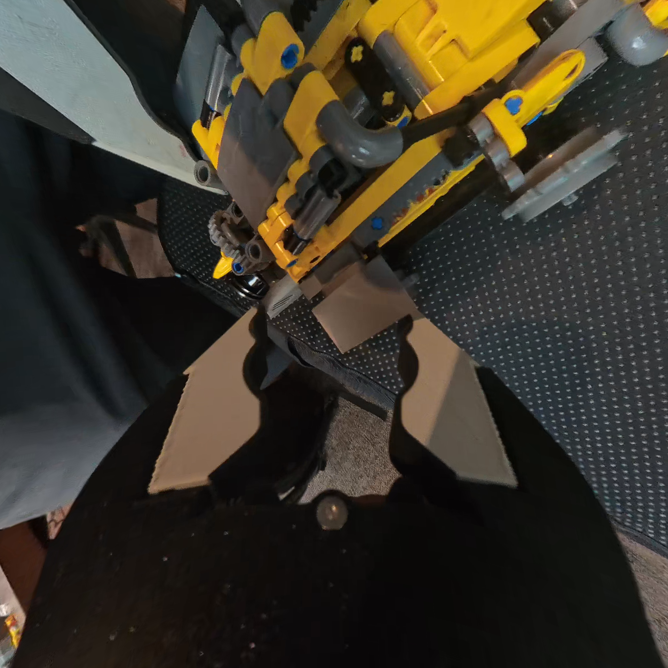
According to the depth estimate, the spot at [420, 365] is 94 mm from the camera.
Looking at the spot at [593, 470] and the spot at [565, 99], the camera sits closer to the spot at [565, 99].
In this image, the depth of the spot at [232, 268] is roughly 121 mm.
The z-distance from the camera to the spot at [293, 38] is 64 mm.
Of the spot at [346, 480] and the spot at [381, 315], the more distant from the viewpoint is the spot at [346, 480].
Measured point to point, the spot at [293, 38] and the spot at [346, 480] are 1042 mm apart.
